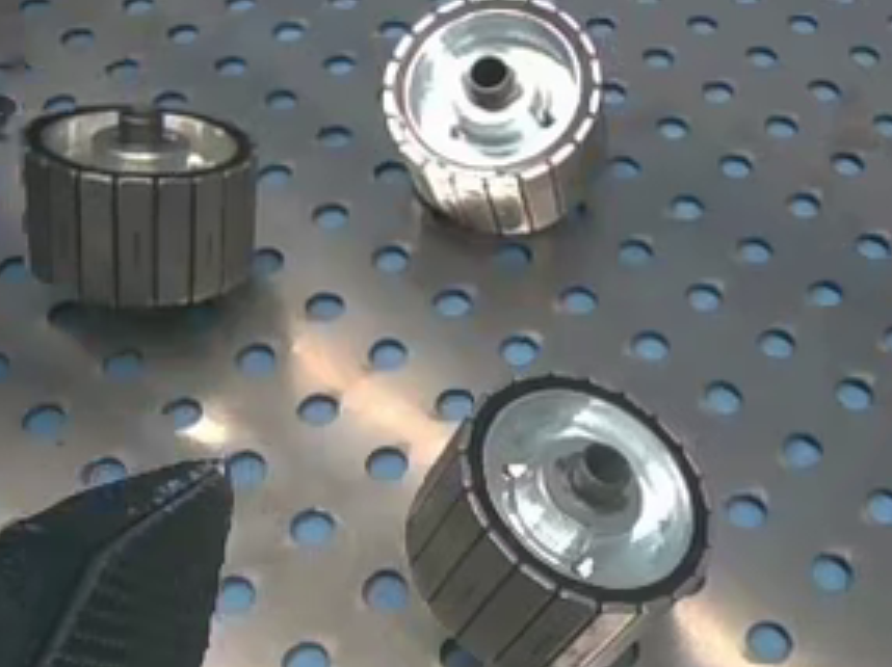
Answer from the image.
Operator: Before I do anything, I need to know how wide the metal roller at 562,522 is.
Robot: Roughly 4.3cm.
